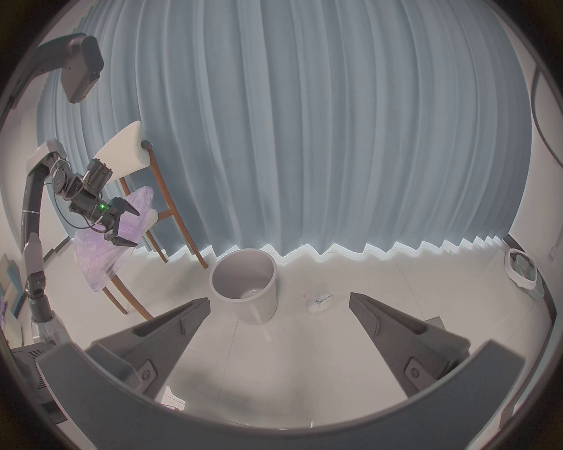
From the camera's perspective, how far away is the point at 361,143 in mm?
492

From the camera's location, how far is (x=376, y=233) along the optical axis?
73.4cm

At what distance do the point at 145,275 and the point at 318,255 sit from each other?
3.366 ft

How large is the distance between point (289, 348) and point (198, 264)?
2.092 feet

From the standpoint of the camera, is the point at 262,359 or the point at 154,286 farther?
the point at 154,286

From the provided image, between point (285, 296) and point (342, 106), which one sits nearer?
point (342, 106)

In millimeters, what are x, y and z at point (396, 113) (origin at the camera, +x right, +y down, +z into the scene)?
(439, -424, 401)

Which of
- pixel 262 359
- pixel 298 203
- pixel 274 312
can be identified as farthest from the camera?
pixel 298 203

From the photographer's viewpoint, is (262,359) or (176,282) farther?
(176,282)

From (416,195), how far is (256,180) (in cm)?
79.0

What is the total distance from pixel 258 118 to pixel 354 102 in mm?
359

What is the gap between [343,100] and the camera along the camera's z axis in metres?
0.441

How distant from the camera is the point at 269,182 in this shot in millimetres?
638

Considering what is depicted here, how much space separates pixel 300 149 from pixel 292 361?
0.773 metres

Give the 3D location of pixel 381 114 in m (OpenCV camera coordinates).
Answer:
(0.375, -0.409, 0.418)

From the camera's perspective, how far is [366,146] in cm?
49.6

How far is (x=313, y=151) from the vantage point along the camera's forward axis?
0.556 metres

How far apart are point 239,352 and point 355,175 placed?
2.647 feet

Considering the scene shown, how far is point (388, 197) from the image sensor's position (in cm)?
60.7

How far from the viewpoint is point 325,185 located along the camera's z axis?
636 mm

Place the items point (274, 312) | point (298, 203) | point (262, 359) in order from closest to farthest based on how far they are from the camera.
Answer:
point (262, 359) → point (274, 312) → point (298, 203)

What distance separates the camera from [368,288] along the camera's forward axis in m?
0.613

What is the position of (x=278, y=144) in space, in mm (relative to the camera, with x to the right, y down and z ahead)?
(-8, -325, 564)
